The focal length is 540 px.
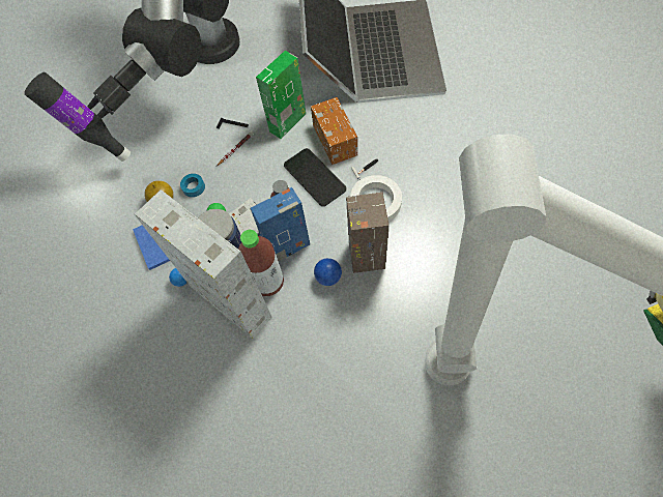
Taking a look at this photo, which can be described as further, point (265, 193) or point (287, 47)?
point (287, 47)

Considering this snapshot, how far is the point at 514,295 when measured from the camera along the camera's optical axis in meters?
1.074

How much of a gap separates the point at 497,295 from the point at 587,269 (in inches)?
7.66

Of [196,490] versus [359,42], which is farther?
[359,42]

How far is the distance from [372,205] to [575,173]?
0.528 m

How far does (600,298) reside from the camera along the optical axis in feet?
3.481

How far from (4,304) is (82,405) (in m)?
0.296

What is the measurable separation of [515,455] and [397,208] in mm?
527

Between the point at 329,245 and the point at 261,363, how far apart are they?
0.935ft

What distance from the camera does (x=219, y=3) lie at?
128.1 centimetres

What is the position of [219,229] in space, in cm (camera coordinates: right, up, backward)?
(-21.4, 3.7, -102.3)

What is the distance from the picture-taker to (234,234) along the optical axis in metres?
1.038

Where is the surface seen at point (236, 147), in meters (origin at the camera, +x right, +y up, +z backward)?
(-0.223, 0.238, -1.264)

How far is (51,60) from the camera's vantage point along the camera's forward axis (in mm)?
1437

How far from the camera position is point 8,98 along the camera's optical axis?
1.385m

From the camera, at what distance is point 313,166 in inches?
48.38

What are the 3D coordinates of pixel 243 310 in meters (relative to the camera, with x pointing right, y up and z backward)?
(-0.154, -0.109, -0.945)

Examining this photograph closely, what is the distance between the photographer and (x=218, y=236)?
819mm

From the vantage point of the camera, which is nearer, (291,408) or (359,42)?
(291,408)

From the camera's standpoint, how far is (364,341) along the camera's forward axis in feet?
3.445

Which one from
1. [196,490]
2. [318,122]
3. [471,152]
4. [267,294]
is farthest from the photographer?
[318,122]

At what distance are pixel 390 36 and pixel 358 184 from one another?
1.529ft

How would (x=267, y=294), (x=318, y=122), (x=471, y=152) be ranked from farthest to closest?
(x=318, y=122), (x=267, y=294), (x=471, y=152)
